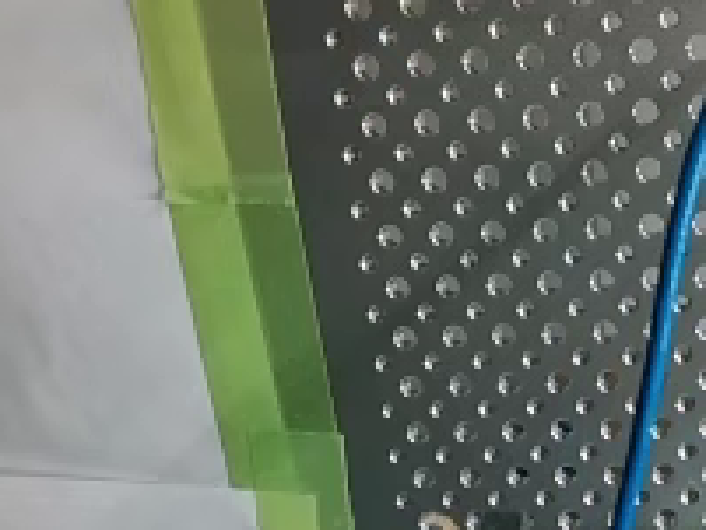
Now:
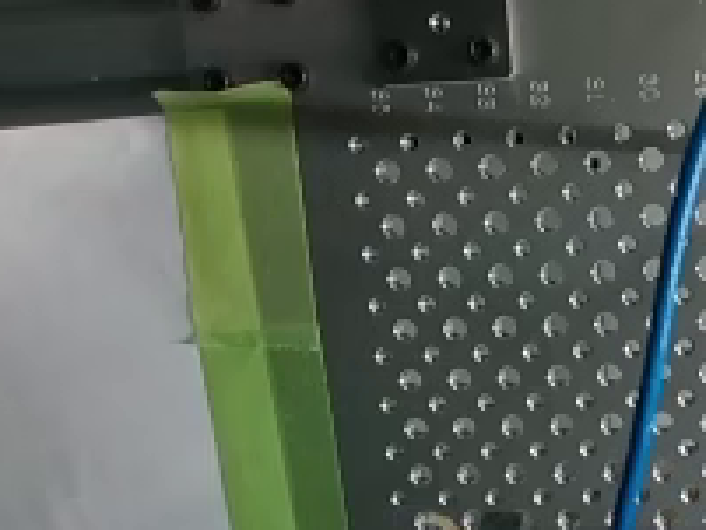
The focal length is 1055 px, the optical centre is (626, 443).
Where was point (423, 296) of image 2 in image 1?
[401, 144]
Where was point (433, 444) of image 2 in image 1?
[417, 304]
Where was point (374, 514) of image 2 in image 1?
[357, 379]
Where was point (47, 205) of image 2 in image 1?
[0, 50]
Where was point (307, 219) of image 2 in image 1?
[275, 60]
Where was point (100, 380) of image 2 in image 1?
[66, 240]
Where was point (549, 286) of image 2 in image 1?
[535, 131]
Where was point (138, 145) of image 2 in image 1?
out of view
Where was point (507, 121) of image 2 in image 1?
out of view
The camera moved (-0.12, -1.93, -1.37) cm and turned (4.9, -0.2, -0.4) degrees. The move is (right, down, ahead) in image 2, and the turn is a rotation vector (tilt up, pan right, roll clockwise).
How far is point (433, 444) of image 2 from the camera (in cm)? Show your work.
Same point in image 1: (417, 304)
Lens distortion: small
Corrected for the turn = (417, 304) rotated by (-4.9, 0.2, 0.4) degrees = (423, 394)
Disparity in y = 394 - 444 = -50 px
Pixels from centre = 394 - 443 = -49 px
Depth = (focal length · move down - pixels from centre · move ahead) / disparity = (1055 · (-1.93) - (-49) · (-1.37)) / (-50) = (-2036.15 - 67.13) / (-50) = -2103.28 / (-50) = 42.1 cm
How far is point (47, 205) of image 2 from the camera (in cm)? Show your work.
Same point in image 1: (0, 50)
Lens distortion: small
Corrected for the turn = (0, 50) rotated by (-4.9, 0.2, 0.4) degrees = (24, 146)
Disparity in y = 146 - 205 = -59 px
Pixels from centre = 146 - 443 = -297 px
Depth = (focal length · move down - pixels from centre · move ahead) / disparity = (1055 · (-1.93) - (-297) · (-1.37)) / (-59) = (-2036.15 - 406.89) / (-59) = -2443.04 / (-59) = 41.4 cm
